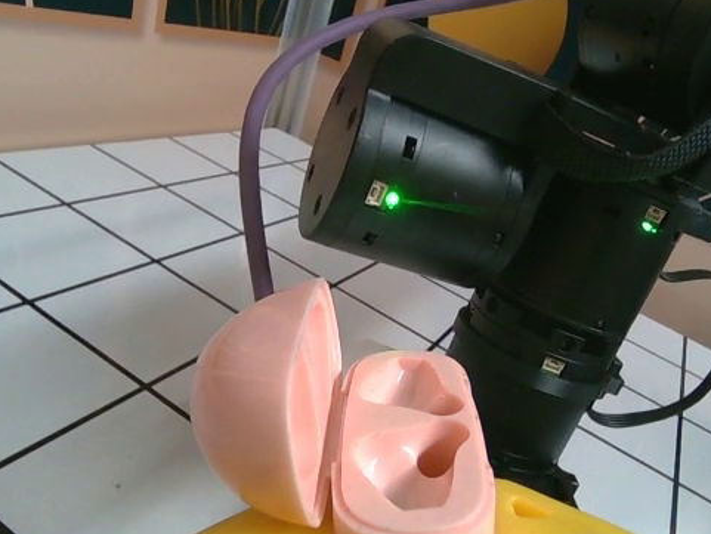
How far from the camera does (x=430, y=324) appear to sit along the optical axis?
485 millimetres

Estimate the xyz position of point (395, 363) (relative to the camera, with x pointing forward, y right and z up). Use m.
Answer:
(0.095, 0.007, -0.016)

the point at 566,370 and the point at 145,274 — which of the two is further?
the point at 145,274

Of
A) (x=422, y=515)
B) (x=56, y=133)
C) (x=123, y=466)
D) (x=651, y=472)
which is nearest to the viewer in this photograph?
(x=422, y=515)

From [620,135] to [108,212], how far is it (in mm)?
433

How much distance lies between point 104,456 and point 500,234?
0.223 metres

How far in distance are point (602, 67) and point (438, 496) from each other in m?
0.169

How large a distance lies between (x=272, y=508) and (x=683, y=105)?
0.495ft

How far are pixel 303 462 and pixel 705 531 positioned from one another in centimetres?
39.9

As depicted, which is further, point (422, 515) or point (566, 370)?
point (566, 370)

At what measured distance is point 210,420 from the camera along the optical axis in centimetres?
6.8

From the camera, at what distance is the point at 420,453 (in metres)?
0.081

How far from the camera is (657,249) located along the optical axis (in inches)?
7.19

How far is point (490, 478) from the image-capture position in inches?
2.82

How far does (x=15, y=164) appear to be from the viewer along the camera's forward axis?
518 millimetres

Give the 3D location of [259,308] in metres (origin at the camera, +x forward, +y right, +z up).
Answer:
(0.080, -0.013, -0.006)

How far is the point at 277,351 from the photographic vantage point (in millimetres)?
70

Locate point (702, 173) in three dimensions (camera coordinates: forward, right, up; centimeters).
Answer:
(15.3, 9.4, 2.5)

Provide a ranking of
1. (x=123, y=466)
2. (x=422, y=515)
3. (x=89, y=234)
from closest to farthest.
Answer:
(x=422, y=515) → (x=123, y=466) → (x=89, y=234)

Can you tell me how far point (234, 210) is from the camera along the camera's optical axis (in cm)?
57.0

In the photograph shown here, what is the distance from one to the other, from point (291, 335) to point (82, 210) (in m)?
0.465

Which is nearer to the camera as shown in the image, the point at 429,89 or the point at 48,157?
the point at 429,89

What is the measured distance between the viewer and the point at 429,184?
163 mm
